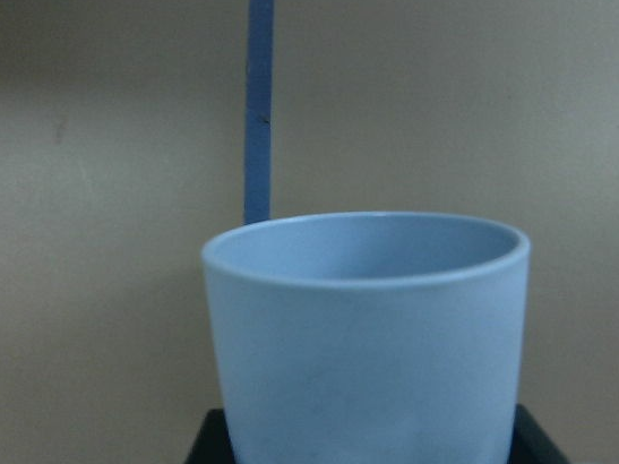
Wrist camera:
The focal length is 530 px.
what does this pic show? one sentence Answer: A close-up of a light blue cup between dark gripper fingers, with a plain grayish-tan surface and a dark blue stripe behind it.
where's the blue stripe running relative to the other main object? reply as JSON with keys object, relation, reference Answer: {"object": "blue stripe", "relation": "behind", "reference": "light blue cup"}
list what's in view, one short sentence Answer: A light blue cup, a dark blue stripe, a plain grayish-tan surface and dark gripper tips at the bottom edge.
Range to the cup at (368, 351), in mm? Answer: roughly 128 millimeters
